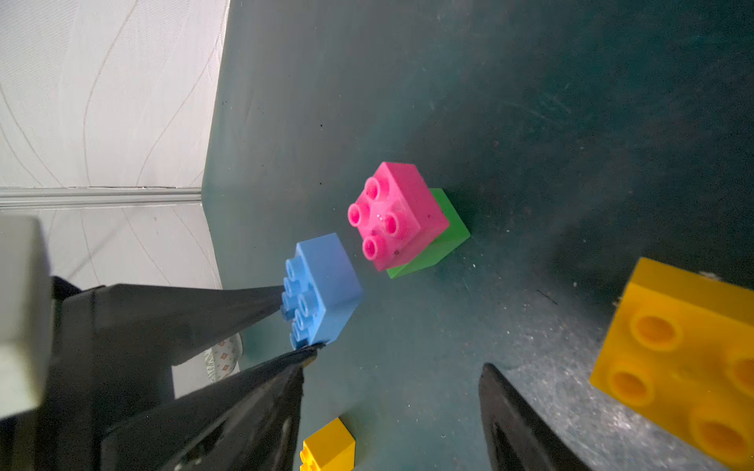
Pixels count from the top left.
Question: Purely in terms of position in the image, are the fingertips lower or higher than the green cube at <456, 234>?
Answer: In the image, the fingertips appear lower than the green cube at <456, 234>.

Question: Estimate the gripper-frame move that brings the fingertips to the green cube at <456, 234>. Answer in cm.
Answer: In the tool frame, the offset from the fingertips to the green cube at <456, 234> is 3.7 cm to the right, 2.5 cm up and 6.0 cm forward.

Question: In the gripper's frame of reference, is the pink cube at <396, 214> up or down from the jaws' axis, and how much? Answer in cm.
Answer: The TCP, moving up or down in gripper coordinates to center on the pink cube at <396, 214>, needs to go 4.8 cm up.

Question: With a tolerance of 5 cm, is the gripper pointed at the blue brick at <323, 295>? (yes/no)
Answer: Yes.

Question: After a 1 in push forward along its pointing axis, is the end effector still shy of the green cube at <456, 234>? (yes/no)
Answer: Yes.

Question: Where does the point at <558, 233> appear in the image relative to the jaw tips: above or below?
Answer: The point at <558, 233> appears above the jaw tips in the image.

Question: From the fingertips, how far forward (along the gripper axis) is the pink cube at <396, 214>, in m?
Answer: About 0.031 m, forward only.

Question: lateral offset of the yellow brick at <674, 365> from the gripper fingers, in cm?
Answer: For the yellow brick at <674, 365>: 7.1 cm to the right.

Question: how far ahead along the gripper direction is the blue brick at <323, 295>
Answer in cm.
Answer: 3.3 cm along the approach axis.

